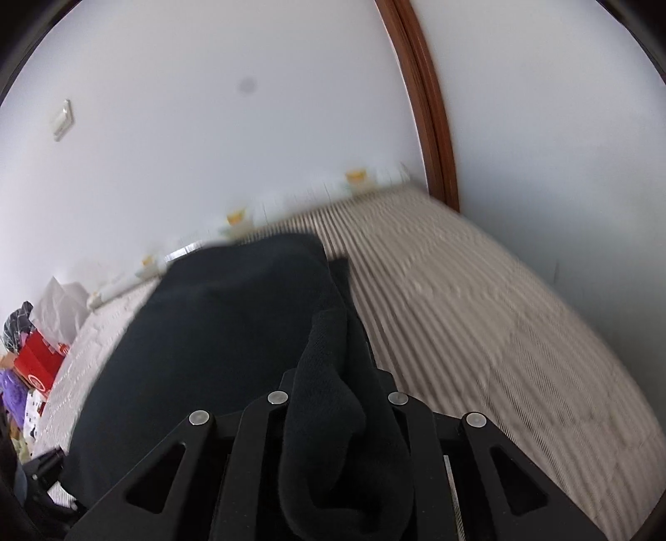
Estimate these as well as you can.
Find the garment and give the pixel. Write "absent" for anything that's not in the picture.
x=208, y=341
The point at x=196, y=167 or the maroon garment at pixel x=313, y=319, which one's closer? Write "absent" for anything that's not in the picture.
absent
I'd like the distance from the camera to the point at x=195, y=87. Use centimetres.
33.0 centimetres.
